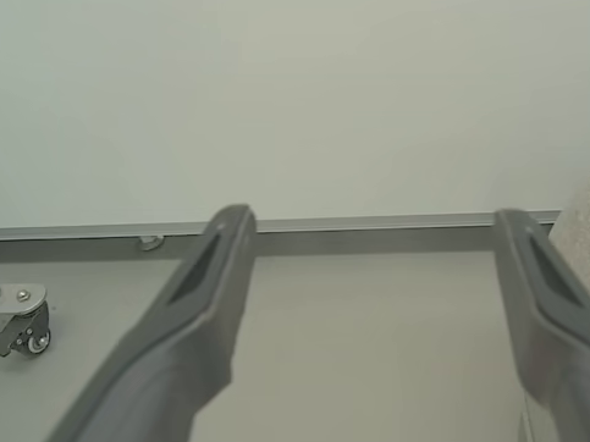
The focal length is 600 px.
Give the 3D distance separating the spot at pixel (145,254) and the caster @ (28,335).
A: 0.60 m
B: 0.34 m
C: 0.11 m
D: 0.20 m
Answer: D: 0.20 m
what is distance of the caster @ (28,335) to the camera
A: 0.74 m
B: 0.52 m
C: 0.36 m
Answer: A: 0.74 m
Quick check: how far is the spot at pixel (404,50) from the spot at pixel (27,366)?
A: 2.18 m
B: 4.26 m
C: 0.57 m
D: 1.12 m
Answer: C: 0.57 m
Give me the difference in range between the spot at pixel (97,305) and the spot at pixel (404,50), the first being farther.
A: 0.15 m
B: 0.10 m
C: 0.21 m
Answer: C: 0.21 m
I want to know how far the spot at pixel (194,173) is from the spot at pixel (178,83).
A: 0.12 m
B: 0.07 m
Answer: A: 0.12 m
